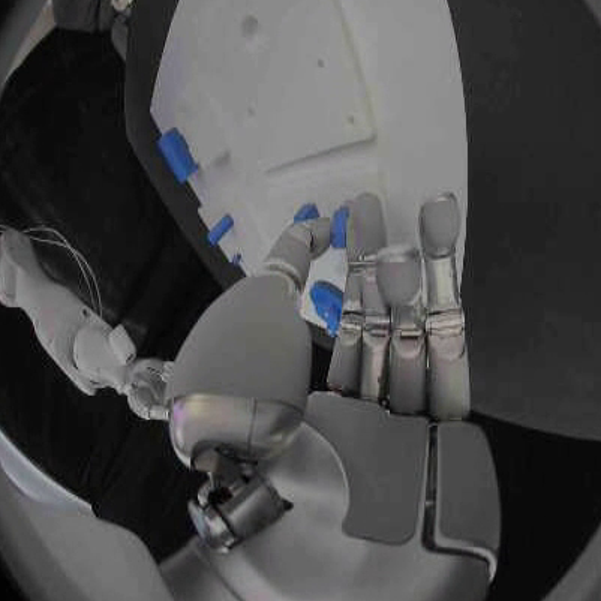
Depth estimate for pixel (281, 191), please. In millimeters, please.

172 millimeters

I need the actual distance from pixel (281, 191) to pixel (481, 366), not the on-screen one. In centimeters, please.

26.1 centimeters

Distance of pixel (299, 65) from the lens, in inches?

3.2 inches

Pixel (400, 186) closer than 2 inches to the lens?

no

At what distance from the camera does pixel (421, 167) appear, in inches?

3.4 inches

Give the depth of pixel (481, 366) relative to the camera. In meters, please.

0.162 meters

